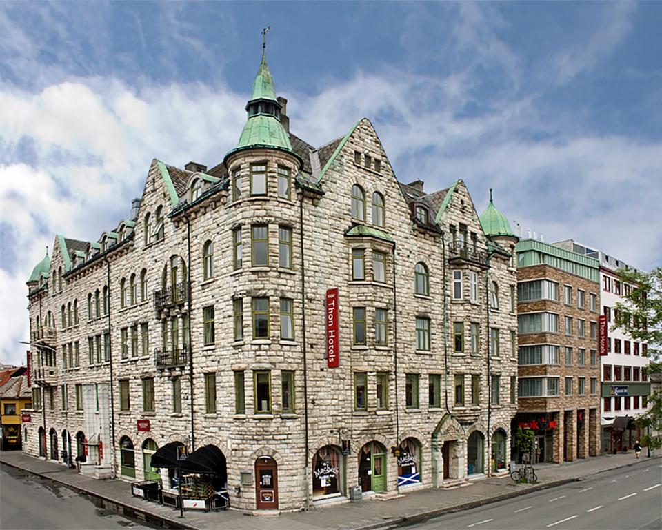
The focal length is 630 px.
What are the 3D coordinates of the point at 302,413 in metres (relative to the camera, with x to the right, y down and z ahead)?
(-1.32, 6.81, 29.05)

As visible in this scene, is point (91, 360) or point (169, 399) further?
point (91, 360)

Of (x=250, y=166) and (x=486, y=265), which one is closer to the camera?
(x=250, y=166)

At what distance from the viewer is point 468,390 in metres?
38.6

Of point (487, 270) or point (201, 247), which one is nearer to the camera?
point (201, 247)

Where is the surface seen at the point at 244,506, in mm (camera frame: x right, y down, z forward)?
(-3816, 10658, 27828)

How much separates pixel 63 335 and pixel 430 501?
3246 cm

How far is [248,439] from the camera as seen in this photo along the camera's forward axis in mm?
27922

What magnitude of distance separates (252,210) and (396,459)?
49.8ft

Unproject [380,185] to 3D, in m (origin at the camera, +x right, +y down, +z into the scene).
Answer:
(2.72, -4.39, 34.75)

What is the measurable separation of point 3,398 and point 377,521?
53089mm

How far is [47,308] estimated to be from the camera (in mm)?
54000

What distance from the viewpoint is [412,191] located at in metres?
43.1

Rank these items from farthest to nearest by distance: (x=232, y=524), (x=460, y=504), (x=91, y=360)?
(x=91, y=360) → (x=460, y=504) → (x=232, y=524)

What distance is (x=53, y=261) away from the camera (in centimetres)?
5238

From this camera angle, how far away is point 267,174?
29.3m

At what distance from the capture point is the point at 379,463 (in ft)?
107

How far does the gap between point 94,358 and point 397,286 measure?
22741mm

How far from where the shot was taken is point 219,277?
30.2 m

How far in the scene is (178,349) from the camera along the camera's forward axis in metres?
33.1

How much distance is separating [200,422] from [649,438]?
1993 cm

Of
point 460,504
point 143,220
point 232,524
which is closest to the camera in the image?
point 232,524

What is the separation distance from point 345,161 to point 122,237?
16926mm
